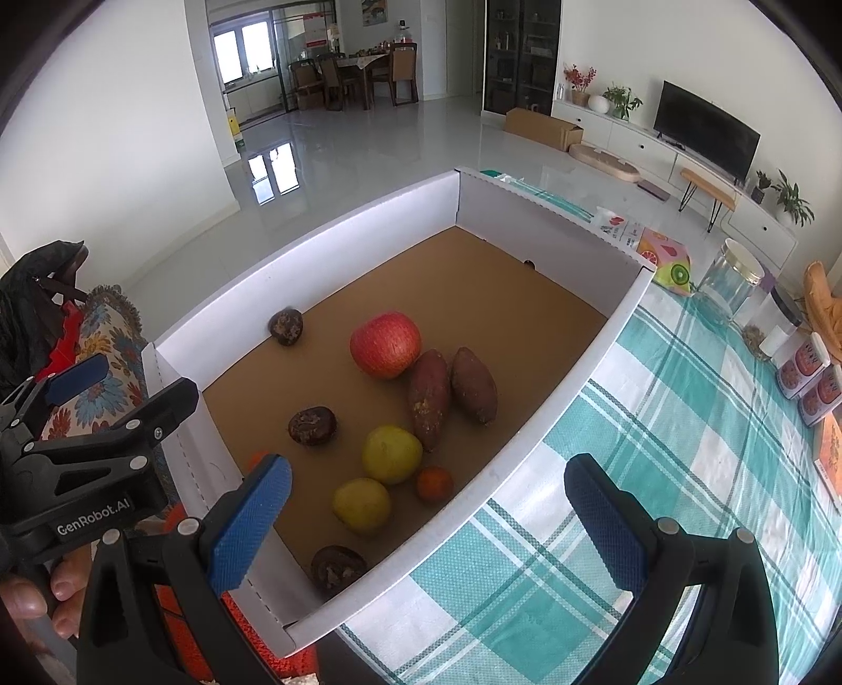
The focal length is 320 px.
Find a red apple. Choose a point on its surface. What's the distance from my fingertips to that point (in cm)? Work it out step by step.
Where the fingertips would meet: at (428, 451), depth ≈ 12.9 cm
Red apple: at (385, 344), depth ≈ 28.5 cm
Forward = object depth − fingertip depth = 28.5 − 12.9 = 15.6 cm
Right of the fingertips ≈ -3.7 cm
Down from the fingertips ≈ -5.2 cm
Straight-line distance = √(forward² + right² + down²) = √(15.6² + (-3.7)² + (-5.2)²) = 16.9 cm
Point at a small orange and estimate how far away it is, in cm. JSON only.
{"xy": [435, 483], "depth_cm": 24.7}
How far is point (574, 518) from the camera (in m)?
0.247
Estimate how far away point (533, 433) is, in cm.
19.5
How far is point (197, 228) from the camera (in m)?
1.438
